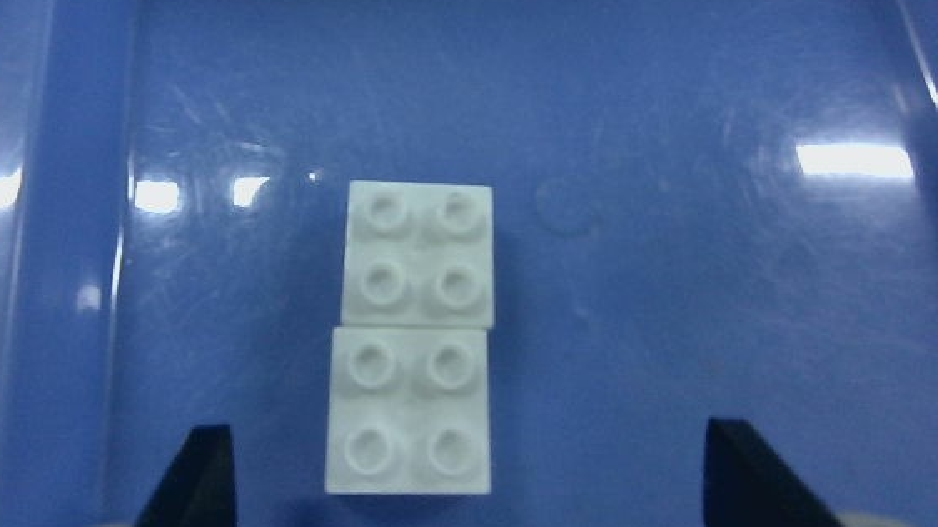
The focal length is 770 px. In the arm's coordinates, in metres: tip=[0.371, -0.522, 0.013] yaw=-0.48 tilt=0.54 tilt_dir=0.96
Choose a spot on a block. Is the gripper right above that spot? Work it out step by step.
Block: pixel (409, 387)
Where the gripper would land: (466, 446)
Offset right in the image ≈ -0.012 m
Offset up in the image ≈ 0.011 m
Image right, in the arm's axes = (cos(yaw), sin(yaw)) = (cos(-0.48), sin(-0.48)) = (0.887, -0.462)
Image up, in the arm's axes = (-sin(yaw), cos(yaw)) = (0.462, 0.887)
Move = offset right × image right + offset up × image up = -0.012 × (0.887, -0.462) + 0.011 × (0.462, 0.887) = (-0.006, 0.015) m
Target = tip + move = (0.371, -0.522) + (-0.006, 0.015) = (0.365, -0.507) m
Length of the move = √((-0.006)² + 0.015²) = 0.016 m
Lined up (within 0.02 m)? 0.016 < 0.02, so yes
